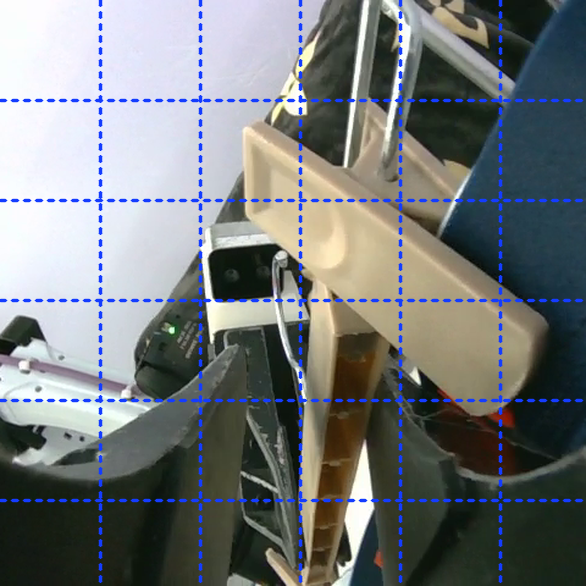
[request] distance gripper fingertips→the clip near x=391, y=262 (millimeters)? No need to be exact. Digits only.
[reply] 55
